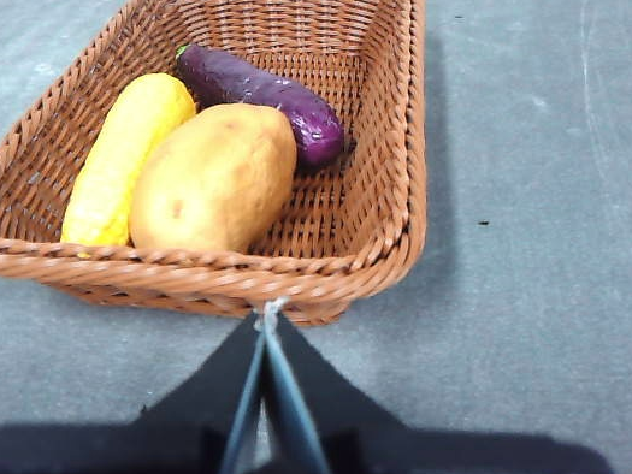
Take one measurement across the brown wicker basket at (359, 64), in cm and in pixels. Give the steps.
Actual size ~ 19.1 cm
Opposite edges: (1, 143), (424, 143)
Apparent size = 424 - 1 = 423 px
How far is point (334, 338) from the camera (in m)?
0.234
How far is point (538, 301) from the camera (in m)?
0.241
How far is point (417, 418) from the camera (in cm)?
20.7
